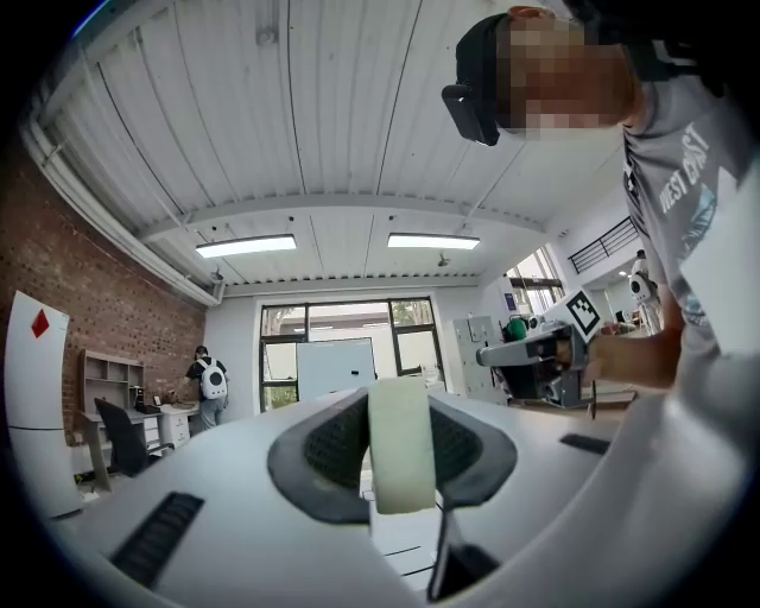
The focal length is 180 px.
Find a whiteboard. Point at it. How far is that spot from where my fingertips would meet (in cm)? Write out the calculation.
Where the fingertips would meet: pixel (395, 385), depth ≈ 11.0 cm
Whiteboard: pixel (334, 368), depth ≈ 259.8 cm
Forward = object depth - fingertip depth = 259.8 - 11.0 = 248.8 cm
Right of the fingertips ≈ -75.6 cm
Down from the fingertips ≈ 94.8 cm
Total distance = sqrt(forward^2 + right^2 + down^2) = sqrt(248.8^2 + (-75.6)^2 + 94.8^2) = 276.8 cm
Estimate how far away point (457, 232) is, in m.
2.42
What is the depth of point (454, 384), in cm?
305.4
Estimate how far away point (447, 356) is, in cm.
336.5
